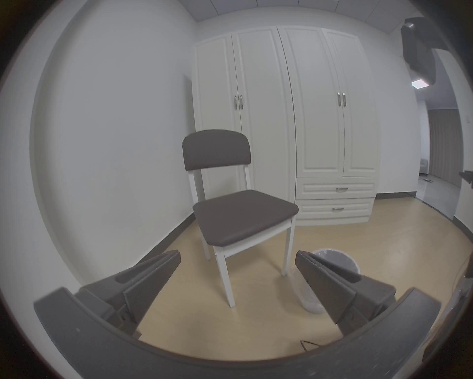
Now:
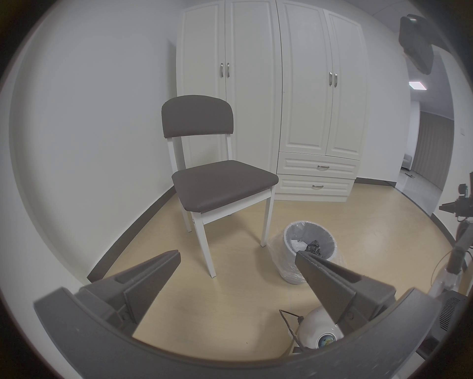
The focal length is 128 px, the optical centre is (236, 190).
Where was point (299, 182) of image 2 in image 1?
[318, 206]
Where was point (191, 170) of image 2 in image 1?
[211, 202]
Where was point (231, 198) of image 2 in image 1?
[252, 232]
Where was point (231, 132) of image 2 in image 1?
[249, 162]
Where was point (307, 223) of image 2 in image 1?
[329, 251]
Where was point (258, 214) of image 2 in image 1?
[279, 242]
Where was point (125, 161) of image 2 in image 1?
[148, 190]
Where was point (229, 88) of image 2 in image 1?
[243, 120]
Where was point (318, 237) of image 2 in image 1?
[340, 264]
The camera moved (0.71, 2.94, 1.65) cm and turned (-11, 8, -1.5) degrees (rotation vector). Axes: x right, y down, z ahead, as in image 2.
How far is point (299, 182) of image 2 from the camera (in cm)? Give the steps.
In image 1: (318, 206)
Lens distortion: too large to triangulate
Estimated depth: about 103.4 cm
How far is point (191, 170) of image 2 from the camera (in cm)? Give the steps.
In image 1: (211, 202)
Lens distortion: small
Without the rotation = (211, 202) rotated by (11, -8, 1.5) degrees = (192, 176)
Disparity in y = 176 - 170 = 6 px, too small to triangulate
Estimated depth: about 58.5 cm
